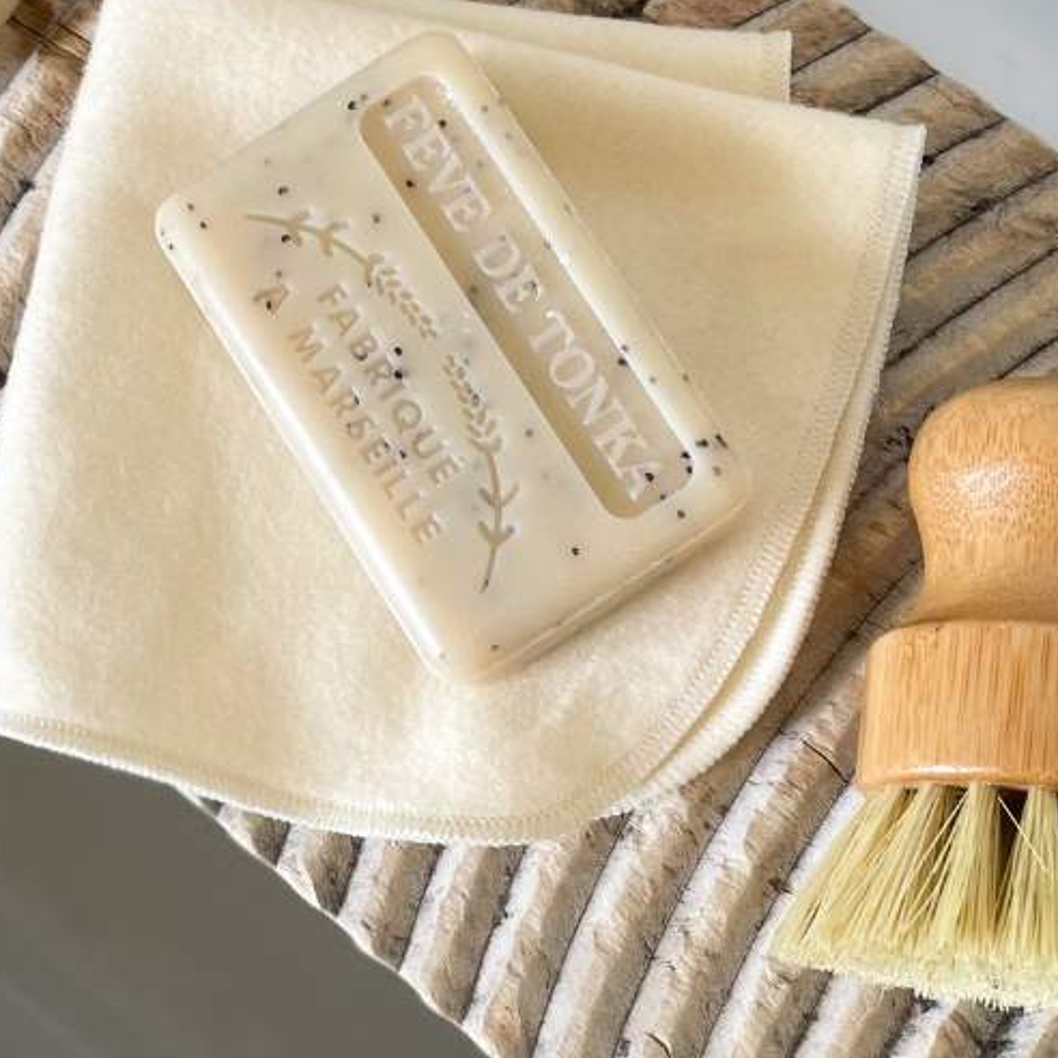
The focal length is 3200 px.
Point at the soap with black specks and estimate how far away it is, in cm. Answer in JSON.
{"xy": [450, 360], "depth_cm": 51.6}
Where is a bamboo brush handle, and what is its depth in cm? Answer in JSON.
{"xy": [1054, 601], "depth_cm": 46.8}
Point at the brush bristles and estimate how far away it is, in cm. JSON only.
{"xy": [1039, 908], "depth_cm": 46.1}
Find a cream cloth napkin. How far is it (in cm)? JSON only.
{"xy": [244, 549], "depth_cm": 52.9}
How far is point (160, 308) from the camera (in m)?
0.538
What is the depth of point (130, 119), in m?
0.545
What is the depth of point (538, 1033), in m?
0.532
